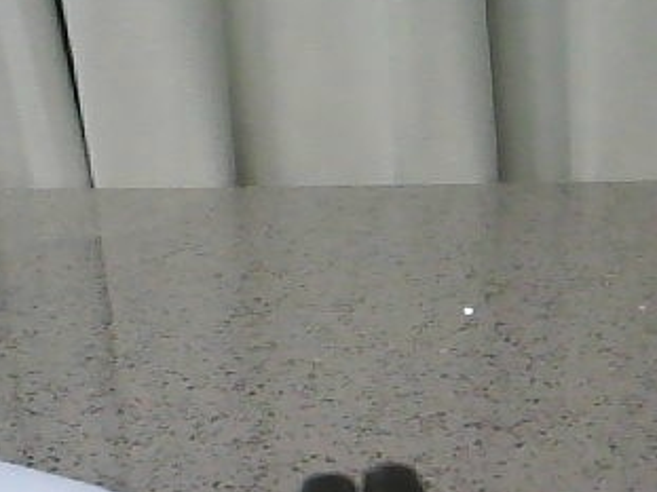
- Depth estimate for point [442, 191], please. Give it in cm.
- 61.5 cm
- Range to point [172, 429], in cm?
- 35.8 cm
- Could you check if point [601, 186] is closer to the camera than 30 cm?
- No
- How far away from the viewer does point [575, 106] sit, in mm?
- 616 mm
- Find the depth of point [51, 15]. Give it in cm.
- 65.5 cm
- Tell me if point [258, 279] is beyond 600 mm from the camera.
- No
